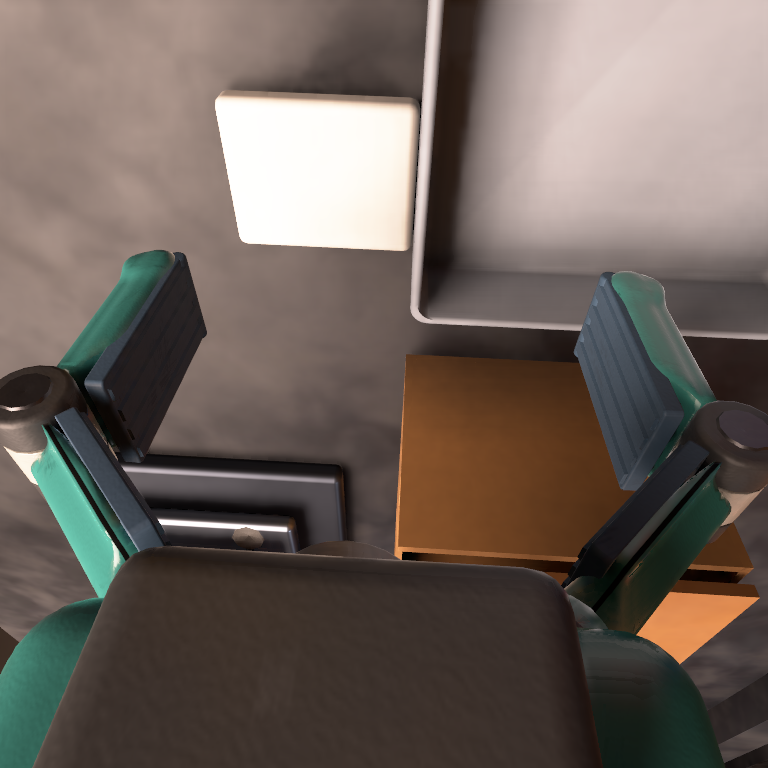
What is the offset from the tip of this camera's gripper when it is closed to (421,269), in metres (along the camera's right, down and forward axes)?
(0.010, -0.014, 0.028)

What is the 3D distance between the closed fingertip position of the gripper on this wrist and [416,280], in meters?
0.033

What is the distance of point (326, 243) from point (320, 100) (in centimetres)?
4.5

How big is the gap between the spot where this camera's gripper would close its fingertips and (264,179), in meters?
0.069

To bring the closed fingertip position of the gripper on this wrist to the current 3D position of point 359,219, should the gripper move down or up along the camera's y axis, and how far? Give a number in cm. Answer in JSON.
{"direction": "up", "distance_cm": 3.4}

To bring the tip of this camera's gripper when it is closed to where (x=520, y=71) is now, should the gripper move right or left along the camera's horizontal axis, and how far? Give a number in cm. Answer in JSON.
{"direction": "right", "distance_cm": 3.6}

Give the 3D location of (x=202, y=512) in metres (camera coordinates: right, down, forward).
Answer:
(-0.099, 0.070, 0.298)

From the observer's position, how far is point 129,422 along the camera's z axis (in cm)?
10.7

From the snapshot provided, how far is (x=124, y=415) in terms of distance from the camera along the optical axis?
0.341ft

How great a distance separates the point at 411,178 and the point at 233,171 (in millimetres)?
56

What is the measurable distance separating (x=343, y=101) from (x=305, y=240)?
0.047m

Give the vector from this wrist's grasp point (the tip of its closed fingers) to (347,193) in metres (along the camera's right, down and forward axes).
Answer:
(-0.013, -0.040, 0.038)

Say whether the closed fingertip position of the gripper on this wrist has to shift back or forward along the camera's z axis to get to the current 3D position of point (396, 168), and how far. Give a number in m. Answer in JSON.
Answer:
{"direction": "forward", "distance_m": 0.032}

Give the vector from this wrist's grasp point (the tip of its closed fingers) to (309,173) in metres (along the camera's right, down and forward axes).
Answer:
(-0.025, -0.045, 0.034)

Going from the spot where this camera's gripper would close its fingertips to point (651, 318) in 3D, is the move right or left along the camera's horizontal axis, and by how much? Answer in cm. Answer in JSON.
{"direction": "right", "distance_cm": 5.3}

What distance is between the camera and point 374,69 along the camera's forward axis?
156mm

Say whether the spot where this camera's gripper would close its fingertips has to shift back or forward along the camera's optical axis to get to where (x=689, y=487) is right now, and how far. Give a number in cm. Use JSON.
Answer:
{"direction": "back", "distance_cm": 5.1}

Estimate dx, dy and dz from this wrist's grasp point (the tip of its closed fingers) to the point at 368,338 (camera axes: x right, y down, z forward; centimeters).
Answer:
(-0.8, 0.1, 9.4)

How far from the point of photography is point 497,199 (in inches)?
7.01

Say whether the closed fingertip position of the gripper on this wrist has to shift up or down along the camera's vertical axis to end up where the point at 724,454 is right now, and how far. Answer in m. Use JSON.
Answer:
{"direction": "down", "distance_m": 0.032}
